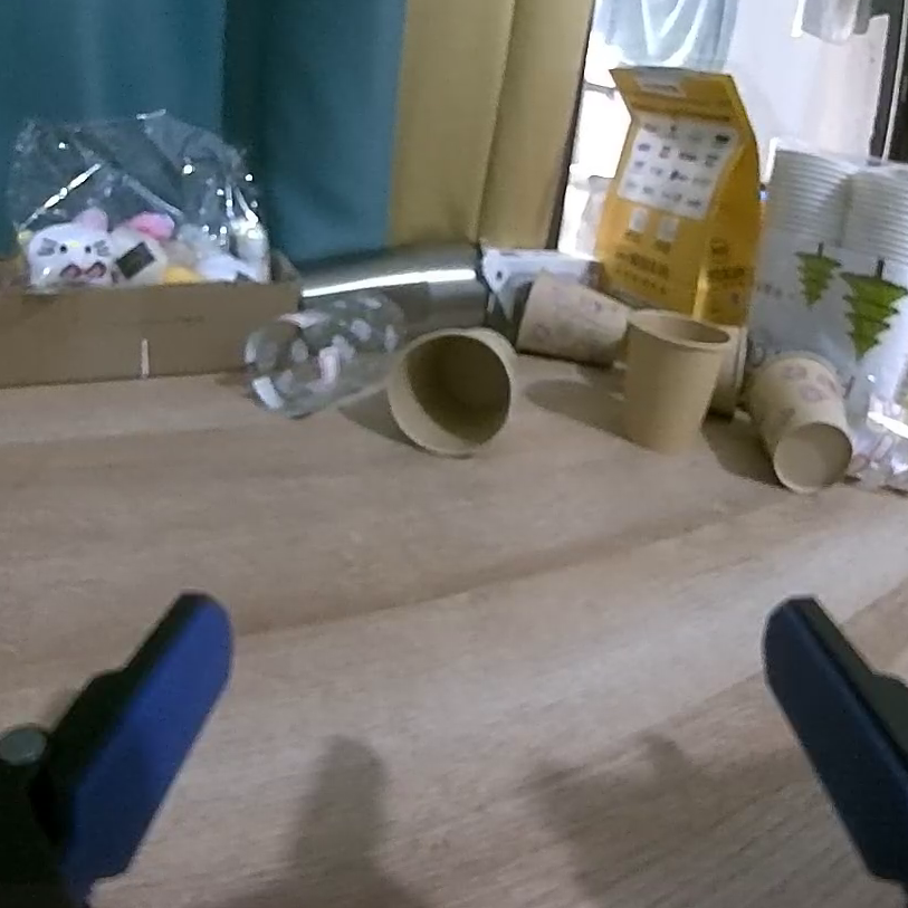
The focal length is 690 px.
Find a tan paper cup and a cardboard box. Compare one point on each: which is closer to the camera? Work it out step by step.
Tan paper cup: at (450, 388), depth ≈ 42.8 cm
Cardboard box: at (9, 333), depth ≈ 36.3 cm
Depths: 36.3 < 42.8
Closer to the camera: cardboard box
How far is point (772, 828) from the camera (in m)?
0.18
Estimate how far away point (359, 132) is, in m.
0.49
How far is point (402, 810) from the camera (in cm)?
18.1
